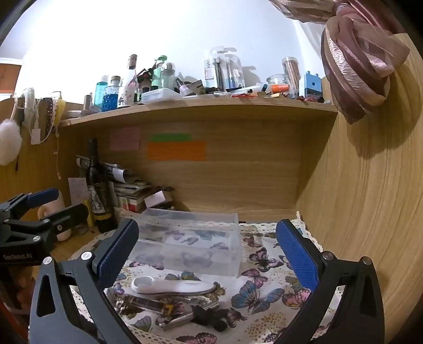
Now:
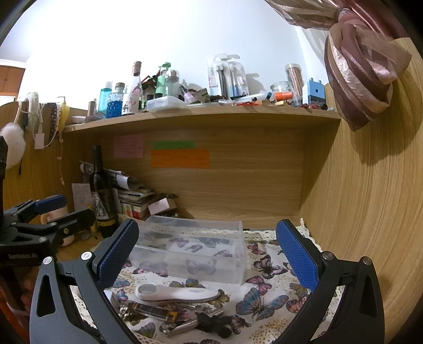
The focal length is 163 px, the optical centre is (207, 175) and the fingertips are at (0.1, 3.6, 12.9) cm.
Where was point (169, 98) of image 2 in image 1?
[164, 90]
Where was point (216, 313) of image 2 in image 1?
[212, 306]
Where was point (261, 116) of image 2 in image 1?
[257, 108]
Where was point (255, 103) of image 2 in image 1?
[250, 95]
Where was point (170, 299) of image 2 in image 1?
[166, 292]
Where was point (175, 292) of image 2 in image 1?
[171, 285]
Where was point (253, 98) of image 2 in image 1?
[248, 90]
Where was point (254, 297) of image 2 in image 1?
[249, 290]
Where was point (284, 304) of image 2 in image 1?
[280, 297]
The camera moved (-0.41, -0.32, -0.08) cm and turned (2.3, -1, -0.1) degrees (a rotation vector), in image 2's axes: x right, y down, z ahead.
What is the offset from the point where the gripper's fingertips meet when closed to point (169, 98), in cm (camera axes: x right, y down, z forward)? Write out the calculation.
In image 1: (164, 90)
Lens distortion: too large to triangulate
Depth by eye ≈ 27.5 cm
Right of the camera ≈ -7.1 cm
Down from the camera ≈ -14.4 cm
Offset = (right, down, depth) - fingertips = (-7.1, -14.4, 27.5) - (0.1, 3.6, 12.9) = (-7.2, -18.0, 14.6) cm
Between the fingers? no
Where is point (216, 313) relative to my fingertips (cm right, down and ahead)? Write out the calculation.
In image 1: (212, 306)
Lens distortion: too large to triangulate
Depth by eye ≈ 20.3 cm
Right of the camera ≈ 1.6 cm
Down from the camera ≈ 23.7 cm
Offset = (right, down, depth) - fingertips = (1.6, 23.7, 20.3) - (0.1, 3.6, 12.9) = (1.5, 20.1, 7.4) cm
Between the fingers? no
